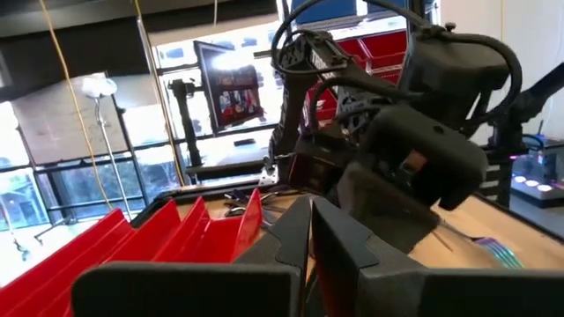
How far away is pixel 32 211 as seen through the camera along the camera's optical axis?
11.230 ft

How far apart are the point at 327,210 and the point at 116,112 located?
12.363 feet

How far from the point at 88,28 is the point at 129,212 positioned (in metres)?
2.14

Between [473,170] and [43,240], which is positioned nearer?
[473,170]

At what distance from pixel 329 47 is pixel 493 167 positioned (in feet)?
2.04

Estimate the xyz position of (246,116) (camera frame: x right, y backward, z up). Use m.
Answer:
(-0.198, -1.479, 0.232)

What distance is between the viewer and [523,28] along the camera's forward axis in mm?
2699

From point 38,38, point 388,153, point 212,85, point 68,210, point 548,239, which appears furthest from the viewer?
point 68,210

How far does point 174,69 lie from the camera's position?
129.22 inches

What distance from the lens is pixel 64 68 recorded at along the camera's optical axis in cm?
298.9

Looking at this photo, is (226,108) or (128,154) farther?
(128,154)

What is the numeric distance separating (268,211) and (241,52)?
44.05 inches

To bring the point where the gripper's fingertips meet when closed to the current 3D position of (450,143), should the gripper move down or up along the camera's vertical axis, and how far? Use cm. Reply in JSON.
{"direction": "up", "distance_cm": 2.9}

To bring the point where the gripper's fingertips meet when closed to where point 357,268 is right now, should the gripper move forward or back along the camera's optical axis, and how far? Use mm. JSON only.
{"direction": "back", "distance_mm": 51}

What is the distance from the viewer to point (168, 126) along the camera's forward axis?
334.4 centimetres

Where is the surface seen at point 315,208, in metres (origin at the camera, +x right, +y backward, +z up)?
(0.010, -0.093, -0.015)

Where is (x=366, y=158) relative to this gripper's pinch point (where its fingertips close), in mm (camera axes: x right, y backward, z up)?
(41, -70, 21)

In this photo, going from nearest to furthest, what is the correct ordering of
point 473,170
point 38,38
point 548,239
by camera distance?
point 473,170 → point 548,239 → point 38,38

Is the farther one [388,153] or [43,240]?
[43,240]

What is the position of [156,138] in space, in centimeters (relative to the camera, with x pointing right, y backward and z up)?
(-153.5, -340.6, 27.2)

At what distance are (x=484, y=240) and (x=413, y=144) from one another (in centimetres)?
33.8

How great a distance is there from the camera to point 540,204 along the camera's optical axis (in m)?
2.35

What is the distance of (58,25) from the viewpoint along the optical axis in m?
3.00

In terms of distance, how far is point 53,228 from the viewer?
134.97 inches

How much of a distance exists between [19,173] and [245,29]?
316.3 cm

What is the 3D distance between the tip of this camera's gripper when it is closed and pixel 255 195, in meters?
0.38

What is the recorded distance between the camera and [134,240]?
38.1 centimetres
